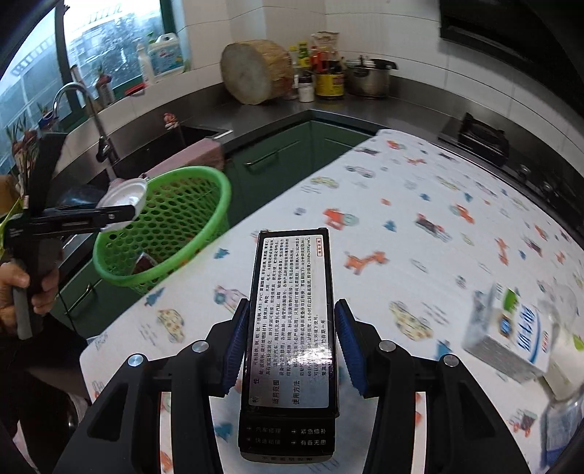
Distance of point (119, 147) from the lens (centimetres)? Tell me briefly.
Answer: 64.3 cm from the camera.
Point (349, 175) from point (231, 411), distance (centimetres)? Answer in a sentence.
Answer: My estimate is 35.3 cm.
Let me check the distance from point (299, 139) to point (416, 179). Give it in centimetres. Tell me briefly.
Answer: Best guess: 51.6 cm.
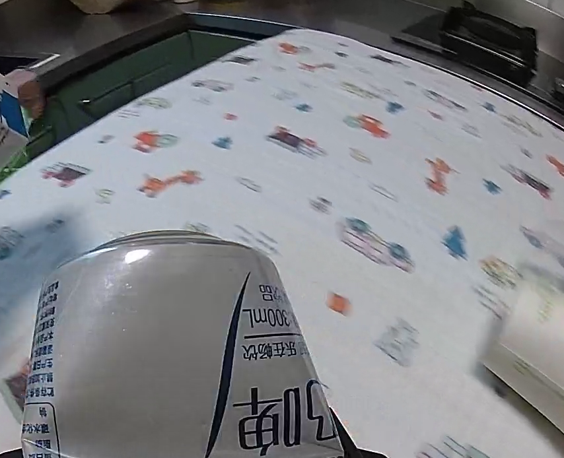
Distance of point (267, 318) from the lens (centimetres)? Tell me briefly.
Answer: 8.3 cm from the camera.
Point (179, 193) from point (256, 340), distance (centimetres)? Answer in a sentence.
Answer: My estimate is 23.9 cm.
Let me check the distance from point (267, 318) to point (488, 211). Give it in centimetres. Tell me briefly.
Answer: Best guess: 28.2 cm.
